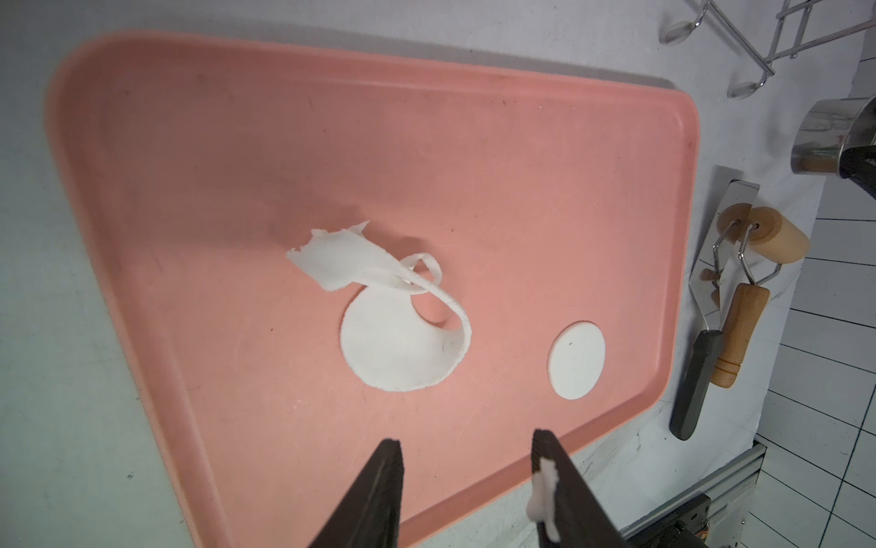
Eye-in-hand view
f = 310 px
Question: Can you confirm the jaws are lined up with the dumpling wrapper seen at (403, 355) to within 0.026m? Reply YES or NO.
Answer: NO

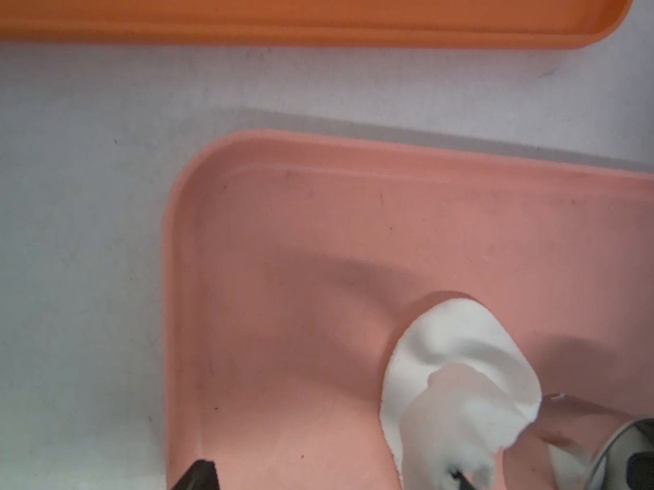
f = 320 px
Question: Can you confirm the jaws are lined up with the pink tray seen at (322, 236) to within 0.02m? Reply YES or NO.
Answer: NO

